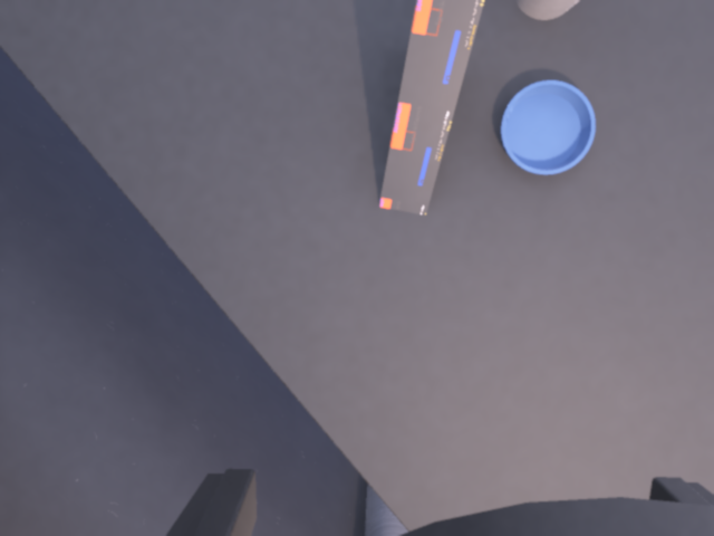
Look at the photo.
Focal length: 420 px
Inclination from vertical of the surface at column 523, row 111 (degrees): 90
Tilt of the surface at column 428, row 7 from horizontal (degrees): 35
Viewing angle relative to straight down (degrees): 6
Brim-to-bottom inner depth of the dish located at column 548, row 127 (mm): 12
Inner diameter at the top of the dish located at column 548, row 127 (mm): 72
